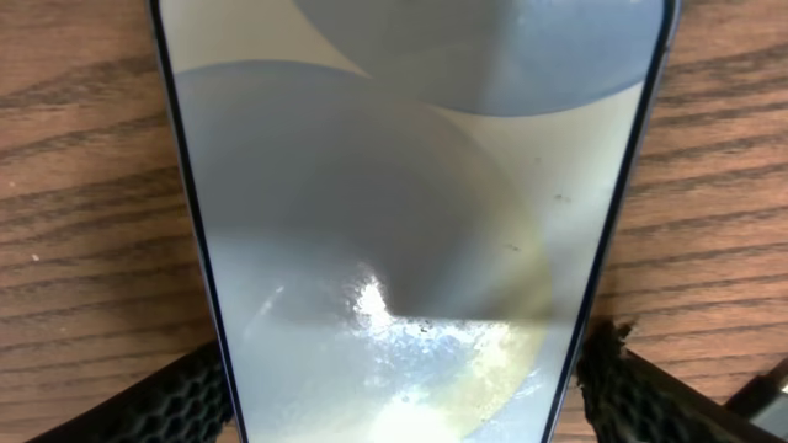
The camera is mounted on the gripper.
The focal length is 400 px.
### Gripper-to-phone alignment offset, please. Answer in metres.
About 0.003m right and 0.057m up.

